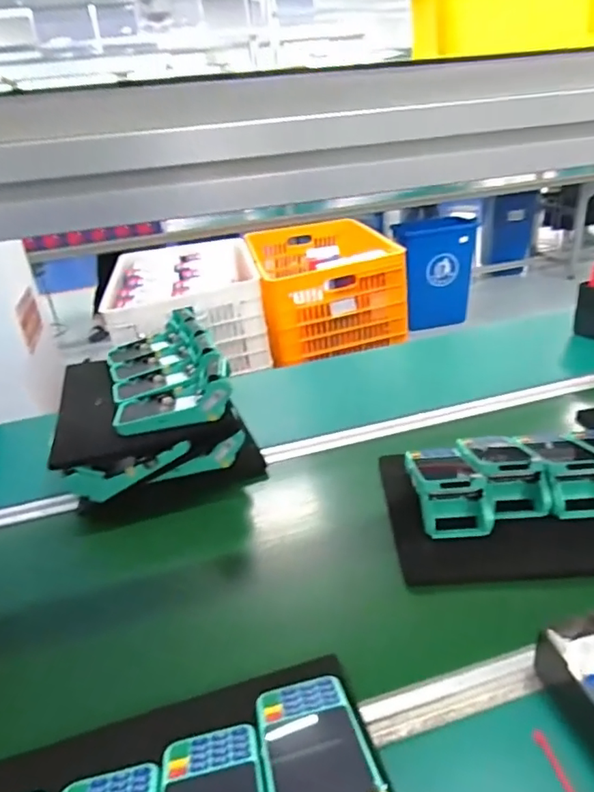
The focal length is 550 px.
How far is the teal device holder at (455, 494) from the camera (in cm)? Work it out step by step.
Edges: (449, 448), (449, 539)
Actual size ~ 11.6 cm
Apparent size = 539 - 448 = 91 px
Distance from the camera = focal length * actual size / apparent size = 550 * 11.6 / 91 = 70.1 cm
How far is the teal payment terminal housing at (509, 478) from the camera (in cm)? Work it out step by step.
Edges: (456, 441), (548, 514)
Actual size ~ 15.6 cm
Apparent size = sqrt((548 - 456)**2 + (514 - 441)**2) = 117 px
Distance from the camera = focal length * actual size / apparent size = 550 * 15.6 / 117 = 73.3 cm
